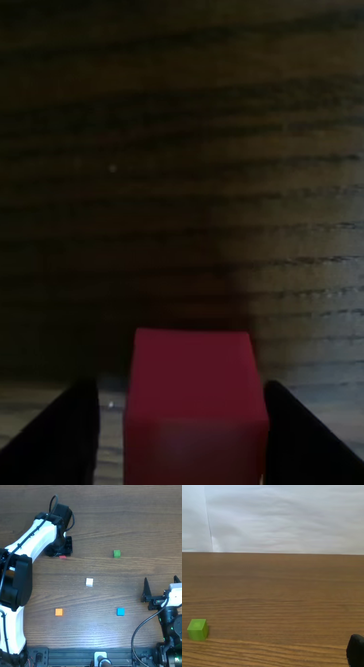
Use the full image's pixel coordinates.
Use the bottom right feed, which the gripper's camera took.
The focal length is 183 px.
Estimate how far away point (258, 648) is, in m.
0.299
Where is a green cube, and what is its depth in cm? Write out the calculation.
Location: (197, 629)
Edges: (187, 630), (208, 630)
Size in pixels = 208 - 187 = 21 px
True size: about 3.6 cm
Depth = focal length * true size / size in pixels = 183 * 3.6 / 21 = 31.4 cm
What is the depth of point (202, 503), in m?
0.576
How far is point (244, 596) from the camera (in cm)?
42.4
